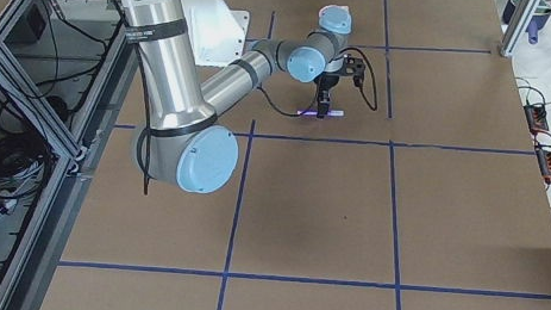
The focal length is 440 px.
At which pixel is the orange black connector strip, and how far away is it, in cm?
(550, 159), 128.0 cm
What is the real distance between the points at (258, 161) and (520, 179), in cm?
70.3
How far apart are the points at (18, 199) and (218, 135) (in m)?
1.689
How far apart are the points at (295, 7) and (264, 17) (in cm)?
12.1
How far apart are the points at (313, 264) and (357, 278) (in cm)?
10.7
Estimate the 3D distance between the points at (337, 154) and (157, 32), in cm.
67.1
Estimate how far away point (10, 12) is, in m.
1.650
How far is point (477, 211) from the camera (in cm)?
111.7
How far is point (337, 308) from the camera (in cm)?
98.0
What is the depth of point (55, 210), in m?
2.034
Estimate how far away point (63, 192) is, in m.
2.102
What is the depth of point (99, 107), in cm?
237.0
